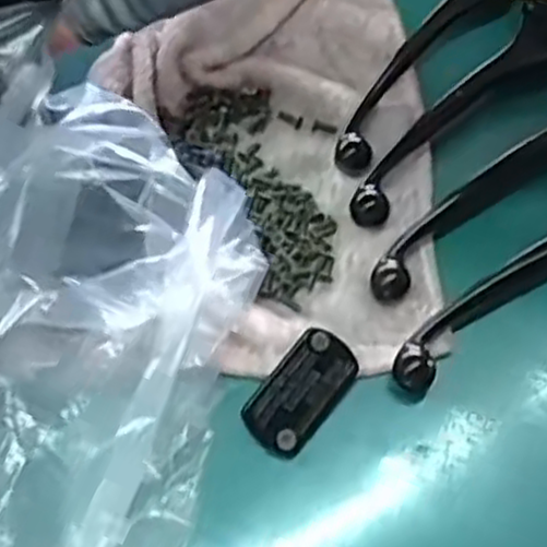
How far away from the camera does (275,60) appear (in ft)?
1.364

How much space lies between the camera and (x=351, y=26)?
0.429 m

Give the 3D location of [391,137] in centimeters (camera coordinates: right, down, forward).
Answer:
(6.0, -7.0, 40.6)

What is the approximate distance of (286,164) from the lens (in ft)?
1.305

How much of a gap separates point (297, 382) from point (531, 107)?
7.47 inches

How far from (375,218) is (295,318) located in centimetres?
5.7

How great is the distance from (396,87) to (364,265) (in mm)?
104

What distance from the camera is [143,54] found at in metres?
0.405

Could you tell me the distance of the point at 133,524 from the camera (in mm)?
336

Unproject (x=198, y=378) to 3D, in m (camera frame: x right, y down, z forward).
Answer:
(-0.031, 0.042, 0.345)

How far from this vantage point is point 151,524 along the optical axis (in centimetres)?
33.7

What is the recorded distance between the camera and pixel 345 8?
0.431 m

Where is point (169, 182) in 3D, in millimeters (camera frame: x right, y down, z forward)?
(-43, -39, 340)

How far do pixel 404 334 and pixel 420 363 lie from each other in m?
0.020

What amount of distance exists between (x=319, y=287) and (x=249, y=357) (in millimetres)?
45

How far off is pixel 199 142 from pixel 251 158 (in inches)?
1.08

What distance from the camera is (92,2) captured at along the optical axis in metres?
0.308

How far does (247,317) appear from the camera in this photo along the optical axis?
0.359 meters
